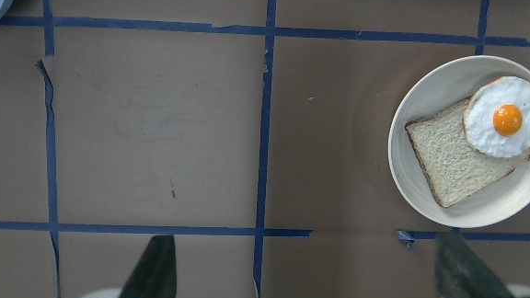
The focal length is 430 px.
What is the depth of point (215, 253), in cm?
52.2
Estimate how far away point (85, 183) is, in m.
0.495
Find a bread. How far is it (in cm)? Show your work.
Pixel: (456, 171)
Edge pixels: (450, 107), (489, 184)
Size in the image = sqrt((489 - 450)^2 + (184 - 107)^2) = 86 px
Real size ≈ 10.1 cm
Depth = focal length * real size / size in the image = 430 * 10.1 / 86 = 50.5 cm
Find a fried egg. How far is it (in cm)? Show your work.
Pixel: (503, 113)
Edge pixels: (503, 76), (503, 156)
Size in the image = 156 - 76 = 80 px
Real size ≈ 8.9 cm
Depth = focal length * real size / size in the image = 430 * 8.9 / 80 = 47.8 cm
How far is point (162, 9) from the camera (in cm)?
45.8
